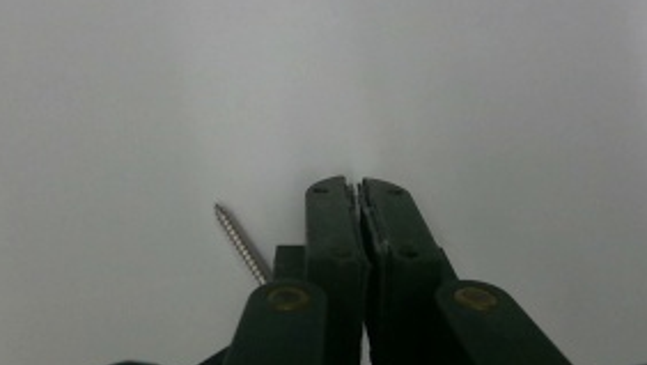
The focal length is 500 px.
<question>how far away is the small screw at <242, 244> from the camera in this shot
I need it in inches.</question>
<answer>4.6</answer>
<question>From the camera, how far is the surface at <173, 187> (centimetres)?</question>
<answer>11.7</answer>
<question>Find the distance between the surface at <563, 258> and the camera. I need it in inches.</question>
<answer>4.5</answer>
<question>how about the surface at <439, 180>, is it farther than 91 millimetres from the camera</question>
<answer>Yes.</answer>
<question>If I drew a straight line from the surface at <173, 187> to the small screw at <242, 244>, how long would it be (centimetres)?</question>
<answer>2.1</answer>
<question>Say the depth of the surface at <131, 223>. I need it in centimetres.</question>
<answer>11.7</answer>
